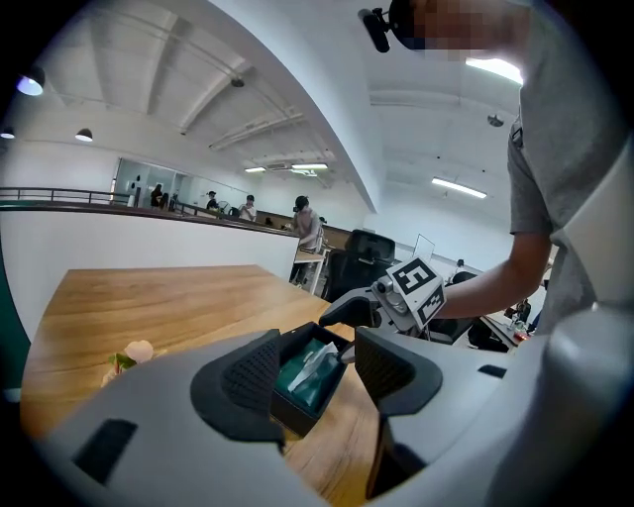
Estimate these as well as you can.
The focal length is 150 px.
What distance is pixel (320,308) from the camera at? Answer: Close to 65.4 cm.
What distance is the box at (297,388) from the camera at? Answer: Close to 17.9 cm.
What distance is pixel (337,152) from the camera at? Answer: Close to 168.6 cm.
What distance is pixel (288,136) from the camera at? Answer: Close to 325.3 cm.
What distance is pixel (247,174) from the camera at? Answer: Close to 555.5 cm.
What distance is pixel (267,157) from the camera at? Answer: Close to 474.5 cm.
